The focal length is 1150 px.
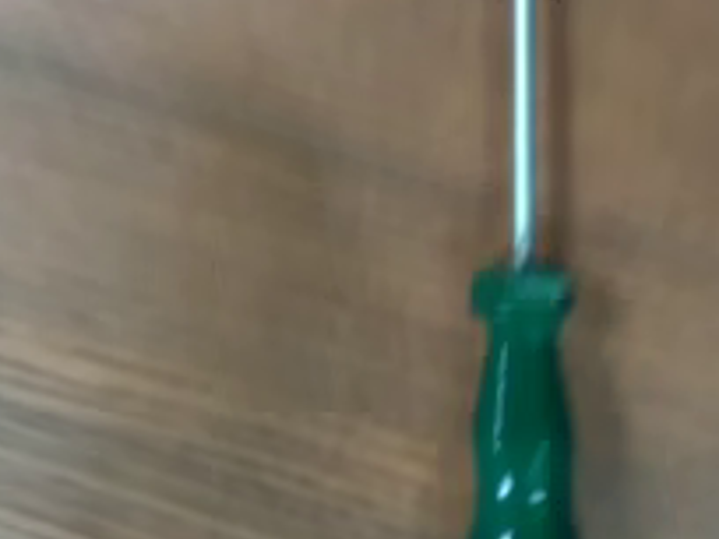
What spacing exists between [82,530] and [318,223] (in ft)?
0.219

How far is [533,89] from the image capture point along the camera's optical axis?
0.556 feet

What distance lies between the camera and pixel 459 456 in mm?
180

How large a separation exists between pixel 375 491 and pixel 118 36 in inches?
3.18

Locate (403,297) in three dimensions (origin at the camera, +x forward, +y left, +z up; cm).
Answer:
(17.8, -0.7, -0.5)

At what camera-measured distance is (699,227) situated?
0.169m

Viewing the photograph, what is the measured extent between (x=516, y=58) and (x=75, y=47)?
0.219 ft

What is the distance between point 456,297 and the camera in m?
0.176

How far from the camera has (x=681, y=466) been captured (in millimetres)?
175

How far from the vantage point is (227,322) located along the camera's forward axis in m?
0.183

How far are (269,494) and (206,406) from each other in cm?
1.8

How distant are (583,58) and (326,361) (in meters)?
0.060

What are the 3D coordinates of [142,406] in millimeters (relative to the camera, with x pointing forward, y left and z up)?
(187, 35, -23)

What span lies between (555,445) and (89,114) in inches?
3.43

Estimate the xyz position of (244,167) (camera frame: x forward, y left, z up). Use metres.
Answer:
(0.178, 0.017, 0.015)

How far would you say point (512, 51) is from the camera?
16.9cm

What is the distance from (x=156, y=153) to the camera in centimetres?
18.0

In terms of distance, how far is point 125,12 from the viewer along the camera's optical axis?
177mm
